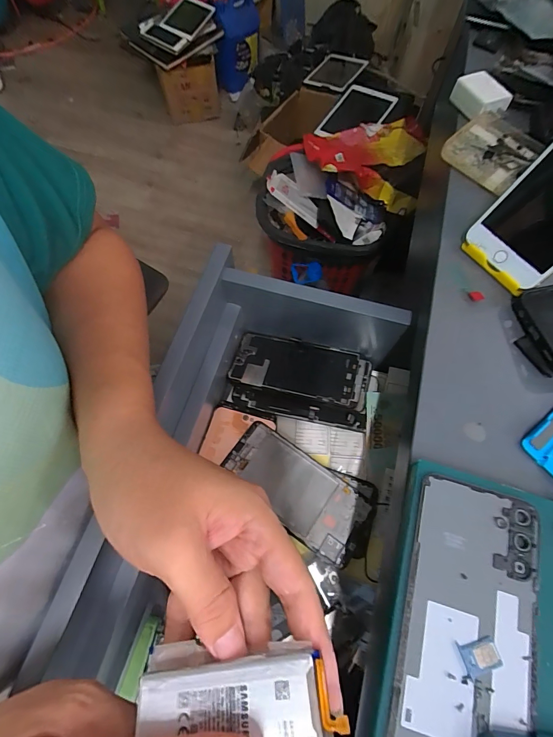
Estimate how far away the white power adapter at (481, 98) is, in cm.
39.9
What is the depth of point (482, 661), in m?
0.197
